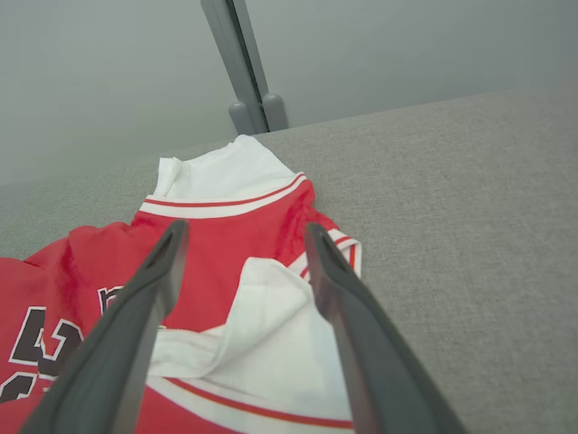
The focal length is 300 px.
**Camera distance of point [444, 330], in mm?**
177

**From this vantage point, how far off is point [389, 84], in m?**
0.545

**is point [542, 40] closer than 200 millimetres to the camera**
No

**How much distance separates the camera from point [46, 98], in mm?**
543

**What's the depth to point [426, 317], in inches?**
7.1

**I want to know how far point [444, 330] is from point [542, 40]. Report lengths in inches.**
21.4

